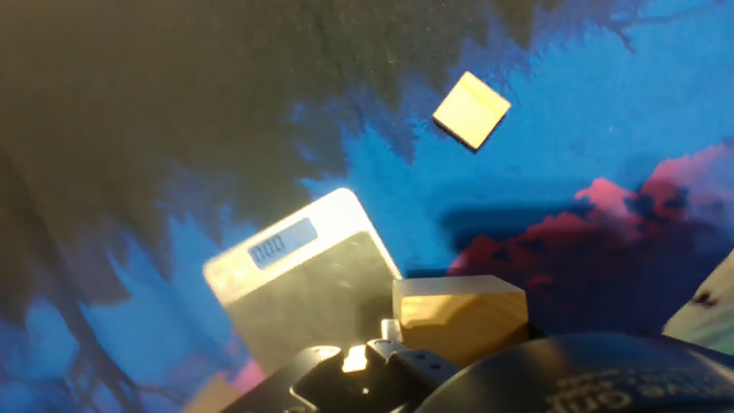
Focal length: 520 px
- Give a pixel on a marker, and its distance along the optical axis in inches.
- I don't see any marker in this image.
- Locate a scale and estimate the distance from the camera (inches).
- [309, 293], 12.3in
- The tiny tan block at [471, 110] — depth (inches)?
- Its depth is about 10.9in.
